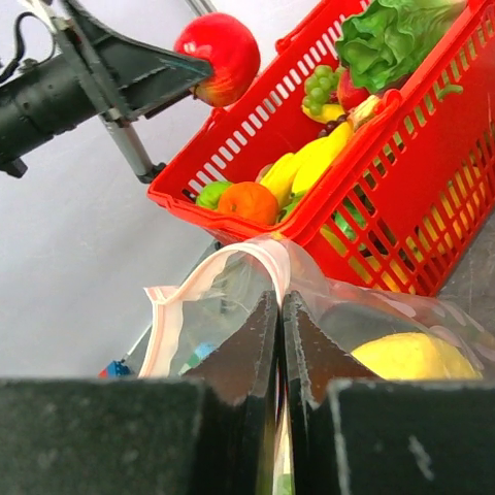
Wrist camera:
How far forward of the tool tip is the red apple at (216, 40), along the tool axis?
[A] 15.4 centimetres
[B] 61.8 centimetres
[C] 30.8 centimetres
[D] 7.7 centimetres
[C]
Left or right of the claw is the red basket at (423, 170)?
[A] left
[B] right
[B]
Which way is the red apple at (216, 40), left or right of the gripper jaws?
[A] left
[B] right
[A]
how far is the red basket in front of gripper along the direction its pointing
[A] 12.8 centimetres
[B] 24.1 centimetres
[B]
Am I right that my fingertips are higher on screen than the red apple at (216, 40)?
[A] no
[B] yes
[A]
